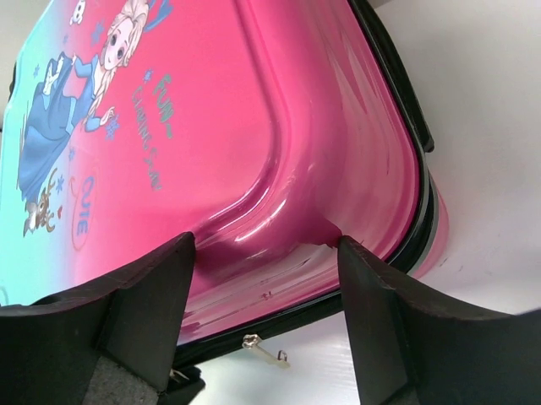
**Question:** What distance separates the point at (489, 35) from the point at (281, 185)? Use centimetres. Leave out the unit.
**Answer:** 30.9

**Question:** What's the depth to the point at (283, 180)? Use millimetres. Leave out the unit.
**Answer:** 120

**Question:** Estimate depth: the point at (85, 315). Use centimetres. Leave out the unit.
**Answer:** 6.6

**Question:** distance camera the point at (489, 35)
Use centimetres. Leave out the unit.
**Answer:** 30.7

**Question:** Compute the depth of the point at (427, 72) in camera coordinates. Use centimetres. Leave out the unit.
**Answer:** 33.6

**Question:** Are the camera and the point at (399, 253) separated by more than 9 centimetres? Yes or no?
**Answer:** yes

